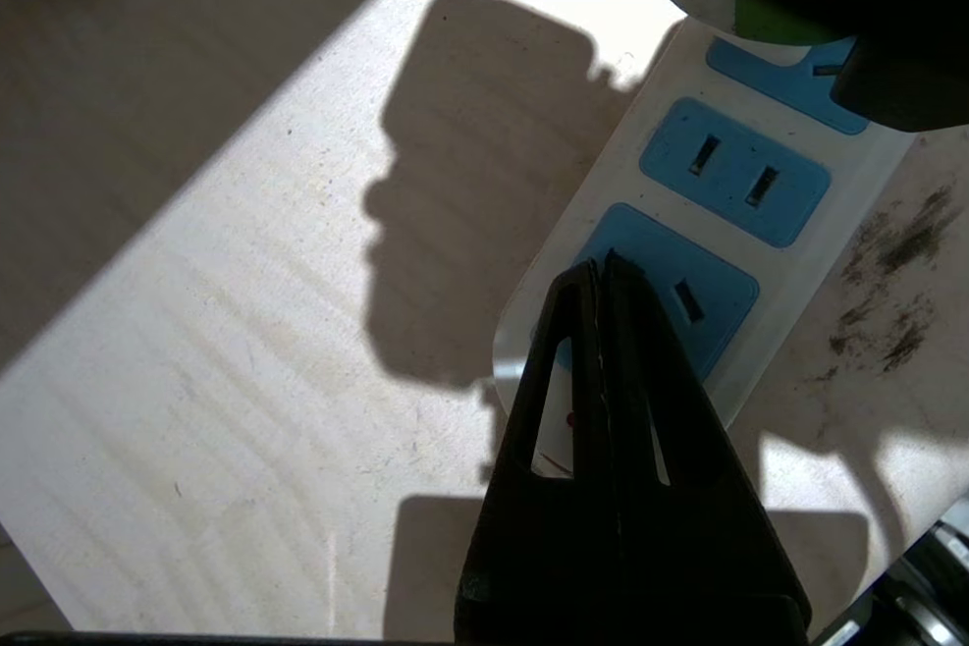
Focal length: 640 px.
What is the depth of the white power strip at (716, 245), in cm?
12.9
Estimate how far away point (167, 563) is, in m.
0.176
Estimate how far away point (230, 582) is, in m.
0.173
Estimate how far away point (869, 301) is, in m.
0.149
